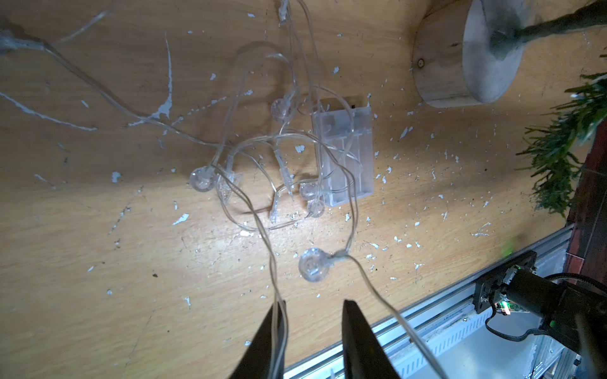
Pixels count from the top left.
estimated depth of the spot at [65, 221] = 131 mm
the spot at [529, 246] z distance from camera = 465 mm
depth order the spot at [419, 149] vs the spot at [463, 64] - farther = the spot at [419, 149]
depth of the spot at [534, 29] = 171 mm
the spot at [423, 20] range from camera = 208 mm
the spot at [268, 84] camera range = 162 mm
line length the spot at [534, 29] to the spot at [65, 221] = 362 mm
